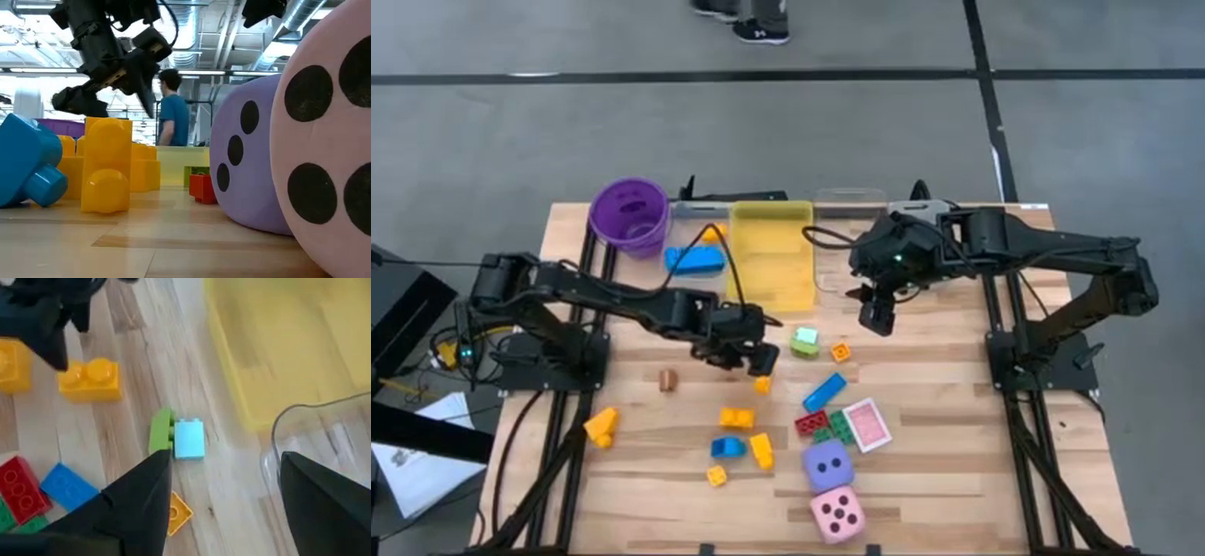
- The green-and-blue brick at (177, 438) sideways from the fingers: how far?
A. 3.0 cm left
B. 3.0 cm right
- A
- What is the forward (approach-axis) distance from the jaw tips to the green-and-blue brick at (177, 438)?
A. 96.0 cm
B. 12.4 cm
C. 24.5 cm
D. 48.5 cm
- C
